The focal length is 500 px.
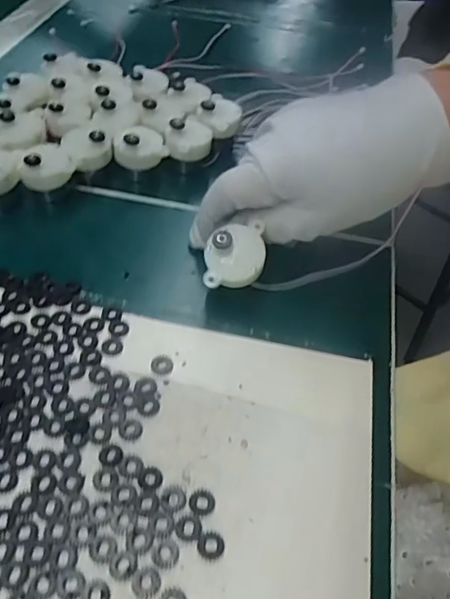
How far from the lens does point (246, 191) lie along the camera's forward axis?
10.51 inches

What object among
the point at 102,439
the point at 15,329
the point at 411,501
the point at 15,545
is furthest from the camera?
the point at 411,501

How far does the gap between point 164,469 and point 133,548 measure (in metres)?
0.033

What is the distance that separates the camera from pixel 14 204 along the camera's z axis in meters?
0.326

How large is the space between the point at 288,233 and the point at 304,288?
33mm

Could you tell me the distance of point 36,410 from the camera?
22.9 cm

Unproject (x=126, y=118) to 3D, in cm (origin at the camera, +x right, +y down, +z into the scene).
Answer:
(-6.9, -12.5, 34.9)

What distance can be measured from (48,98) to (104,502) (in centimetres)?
29.2

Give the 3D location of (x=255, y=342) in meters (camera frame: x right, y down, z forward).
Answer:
(0.015, 0.023, 0.264)

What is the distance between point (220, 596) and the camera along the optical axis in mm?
184

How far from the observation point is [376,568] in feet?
0.647

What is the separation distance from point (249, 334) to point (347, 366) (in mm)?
53

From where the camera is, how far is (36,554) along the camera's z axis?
7.43 inches

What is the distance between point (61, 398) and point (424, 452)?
0.666ft

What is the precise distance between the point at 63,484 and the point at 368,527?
5.01 inches

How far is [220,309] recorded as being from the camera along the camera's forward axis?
27.8 centimetres

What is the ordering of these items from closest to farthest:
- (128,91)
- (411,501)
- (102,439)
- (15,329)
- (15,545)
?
1. (15,545)
2. (102,439)
3. (15,329)
4. (411,501)
5. (128,91)

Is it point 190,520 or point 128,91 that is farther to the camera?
point 128,91

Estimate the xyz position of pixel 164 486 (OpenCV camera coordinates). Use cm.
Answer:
(-2.6, 7.9, 20.9)

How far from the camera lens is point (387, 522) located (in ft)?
0.684

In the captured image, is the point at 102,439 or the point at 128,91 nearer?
the point at 102,439

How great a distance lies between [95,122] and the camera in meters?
0.344

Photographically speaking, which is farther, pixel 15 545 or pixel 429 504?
pixel 429 504
